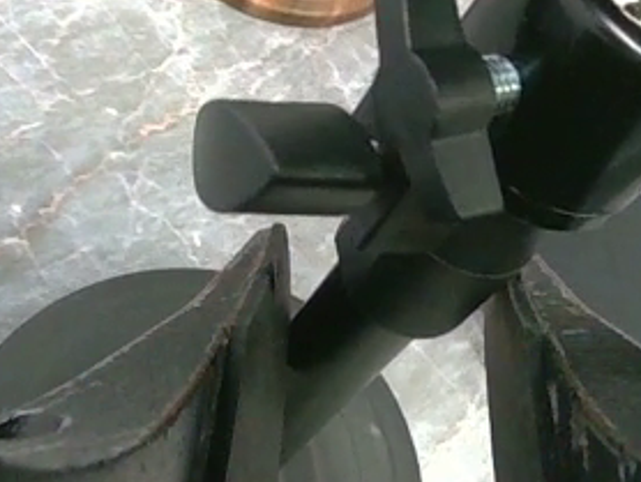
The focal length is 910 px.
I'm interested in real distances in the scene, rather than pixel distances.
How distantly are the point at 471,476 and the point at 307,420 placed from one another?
116mm

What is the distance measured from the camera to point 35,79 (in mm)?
254

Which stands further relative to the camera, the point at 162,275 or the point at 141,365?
the point at 162,275

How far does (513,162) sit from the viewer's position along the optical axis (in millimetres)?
92

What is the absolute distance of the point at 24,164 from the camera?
24.4cm

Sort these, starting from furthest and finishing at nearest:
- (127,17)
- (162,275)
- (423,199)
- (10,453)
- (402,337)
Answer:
1. (127,17)
2. (162,275)
3. (402,337)
4. (423,199)
5. (10,453)

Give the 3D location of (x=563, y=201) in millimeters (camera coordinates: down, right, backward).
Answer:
(-4, 26, -94)

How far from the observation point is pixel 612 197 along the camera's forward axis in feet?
0.307

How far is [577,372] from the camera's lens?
0.090 metres

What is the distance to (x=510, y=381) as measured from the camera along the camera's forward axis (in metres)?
0.117

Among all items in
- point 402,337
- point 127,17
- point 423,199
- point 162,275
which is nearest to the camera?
point 423,199

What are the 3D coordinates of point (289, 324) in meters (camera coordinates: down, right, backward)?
(0.012, -0.004, -0.137)

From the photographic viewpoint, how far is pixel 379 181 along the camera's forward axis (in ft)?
0.310

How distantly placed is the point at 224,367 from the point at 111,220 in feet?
0.511

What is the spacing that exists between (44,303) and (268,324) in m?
0.128

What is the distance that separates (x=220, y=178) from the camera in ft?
0.312

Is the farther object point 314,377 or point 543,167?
point 314,377

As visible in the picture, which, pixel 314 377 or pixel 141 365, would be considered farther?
pixel 314 377

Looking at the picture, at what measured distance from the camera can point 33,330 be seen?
0.713 feet

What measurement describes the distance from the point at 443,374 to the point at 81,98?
0.419 ft

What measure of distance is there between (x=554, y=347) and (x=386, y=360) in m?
0.040

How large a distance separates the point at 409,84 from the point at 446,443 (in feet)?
0.593

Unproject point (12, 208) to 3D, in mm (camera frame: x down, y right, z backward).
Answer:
(-9, -78, -238)
